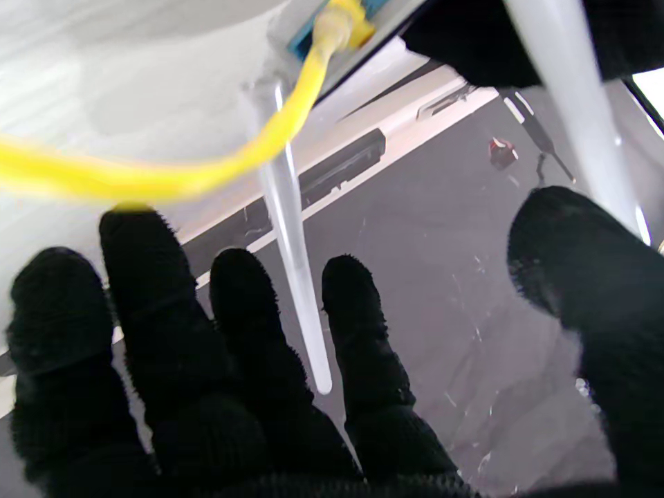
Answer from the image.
The 3D distance between the surface at (632,32) and the surface at (89,225) comes to 326 mm.
Relative to the camera, the surface at (632,32) sits at a depth of 118 mm.
The surface at (129,244) has a depth from the camera of 88 mm.
The distance between the lens and the surface at (517,303) is 634 mm.
Comparing how far the surface at (89,225) and the surface at (413,203) are from the camera, the nearer is the surface at (89,225).
Weighing the surface at (169,209) against the surface at (438,206) for camera distance, the nearer is the surface at (169,209).
